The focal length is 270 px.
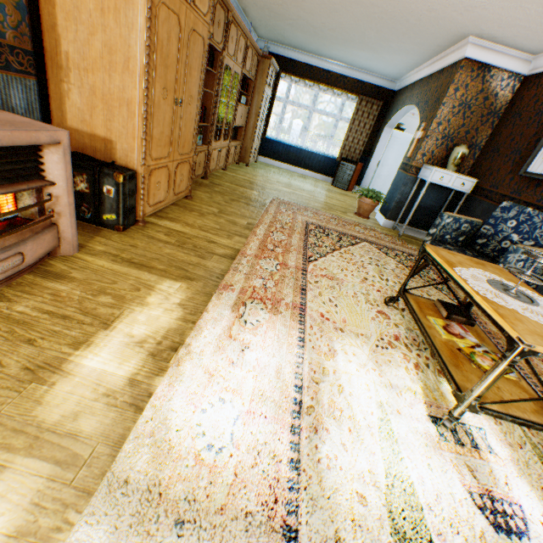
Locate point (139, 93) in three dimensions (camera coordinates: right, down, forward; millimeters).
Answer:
(-1121, -1510, 2307)

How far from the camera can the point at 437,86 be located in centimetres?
517

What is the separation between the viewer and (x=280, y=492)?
1.11 m

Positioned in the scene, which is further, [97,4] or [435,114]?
[435,114]

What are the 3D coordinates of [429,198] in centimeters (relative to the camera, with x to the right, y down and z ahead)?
(320, -147, 550)

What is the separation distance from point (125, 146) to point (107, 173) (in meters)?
0.36

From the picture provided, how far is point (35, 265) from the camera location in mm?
1895

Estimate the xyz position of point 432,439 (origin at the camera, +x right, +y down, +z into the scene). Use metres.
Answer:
(0.90, 0.94, 1.52)

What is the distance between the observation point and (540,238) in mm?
2926

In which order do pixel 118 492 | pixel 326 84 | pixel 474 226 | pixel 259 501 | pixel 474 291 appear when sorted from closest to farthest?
pixel 118 492 < pixel 259 501 < pixel 474 291 < pixel 474 226 < pixel 326 84

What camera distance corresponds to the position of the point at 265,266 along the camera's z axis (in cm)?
278

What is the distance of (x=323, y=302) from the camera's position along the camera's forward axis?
246 cm

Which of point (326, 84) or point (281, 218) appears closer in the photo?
point (281, 218)

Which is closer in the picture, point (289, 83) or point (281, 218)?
point (281, 218)

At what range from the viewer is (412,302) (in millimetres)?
2418

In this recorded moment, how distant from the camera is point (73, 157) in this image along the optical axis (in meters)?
2.40

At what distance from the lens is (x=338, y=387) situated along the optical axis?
165cm

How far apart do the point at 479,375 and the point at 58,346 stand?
8.23 feet

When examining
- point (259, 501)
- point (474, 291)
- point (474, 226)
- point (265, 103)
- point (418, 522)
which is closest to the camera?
point (259, 501)

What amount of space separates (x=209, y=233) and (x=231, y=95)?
4150 millimetres

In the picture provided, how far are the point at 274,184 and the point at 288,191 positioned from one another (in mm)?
476

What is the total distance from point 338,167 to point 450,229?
607 cm

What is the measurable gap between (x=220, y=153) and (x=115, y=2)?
12.3 ft
